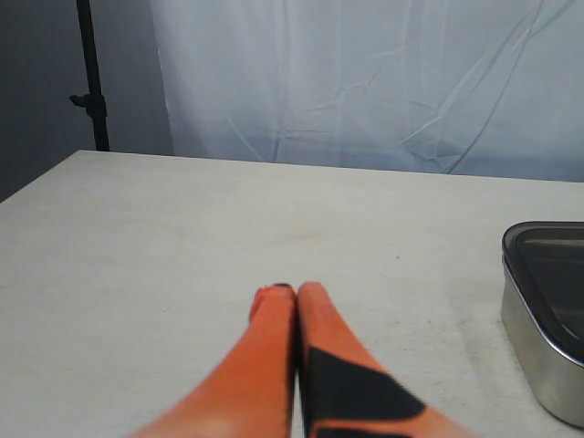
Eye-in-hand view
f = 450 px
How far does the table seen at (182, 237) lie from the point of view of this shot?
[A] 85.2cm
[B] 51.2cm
B
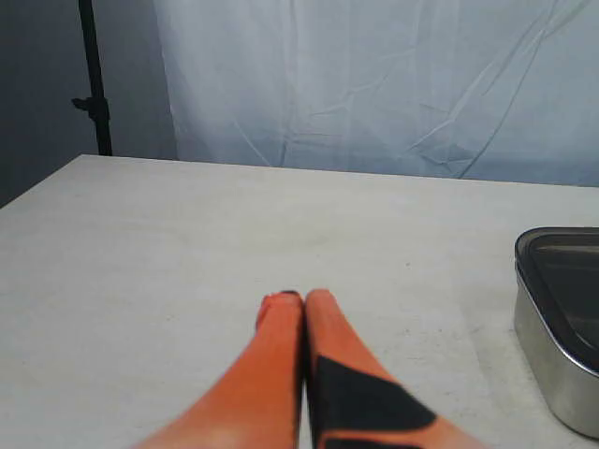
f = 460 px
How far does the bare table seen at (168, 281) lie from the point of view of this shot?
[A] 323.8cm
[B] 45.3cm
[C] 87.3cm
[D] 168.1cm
B
